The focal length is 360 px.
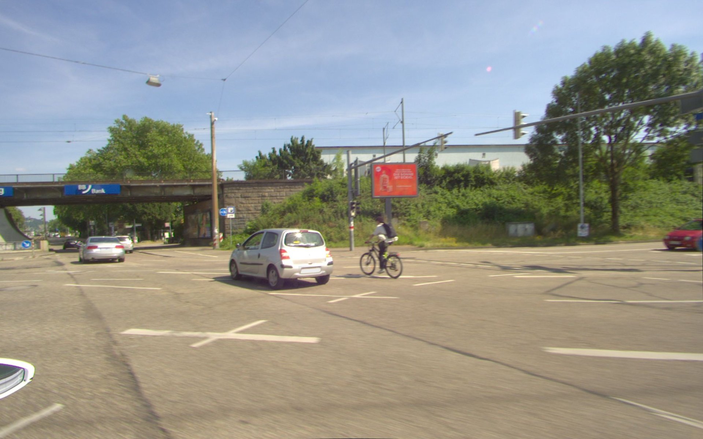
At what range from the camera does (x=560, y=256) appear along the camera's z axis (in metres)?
16.1

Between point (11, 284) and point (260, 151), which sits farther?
point (260, 151)

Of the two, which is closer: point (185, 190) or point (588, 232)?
point (588, 232)

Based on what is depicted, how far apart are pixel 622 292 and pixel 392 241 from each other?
5.55 m

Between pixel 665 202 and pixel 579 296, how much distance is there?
35413 mm

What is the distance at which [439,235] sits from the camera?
27080 mm

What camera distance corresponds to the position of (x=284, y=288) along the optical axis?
8.37m

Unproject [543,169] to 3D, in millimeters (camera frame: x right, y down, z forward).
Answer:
(15434, -4354, 28921)

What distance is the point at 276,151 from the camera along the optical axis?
58.8m

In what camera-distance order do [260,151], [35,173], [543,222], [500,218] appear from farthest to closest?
[260,151] > [35,173] > [500,218] > [543,222]

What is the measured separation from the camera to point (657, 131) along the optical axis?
27162 millimetres

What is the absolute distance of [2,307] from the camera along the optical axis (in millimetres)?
6536

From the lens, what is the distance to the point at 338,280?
407 inches

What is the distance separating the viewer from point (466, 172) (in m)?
35.7

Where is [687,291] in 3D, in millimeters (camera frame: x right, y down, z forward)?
(7431, 1381, 7967)

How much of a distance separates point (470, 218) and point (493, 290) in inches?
930

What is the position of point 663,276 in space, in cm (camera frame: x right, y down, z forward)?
(869, 136, 1001)

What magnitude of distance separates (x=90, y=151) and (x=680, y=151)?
86776 mm

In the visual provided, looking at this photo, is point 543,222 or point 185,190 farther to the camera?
point 185,190

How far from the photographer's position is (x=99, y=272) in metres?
12.1

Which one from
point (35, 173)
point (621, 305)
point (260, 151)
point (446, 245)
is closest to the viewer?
point (621, 305)

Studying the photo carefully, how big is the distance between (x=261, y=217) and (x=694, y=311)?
97.2ft

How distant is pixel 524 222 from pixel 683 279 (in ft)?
63.4
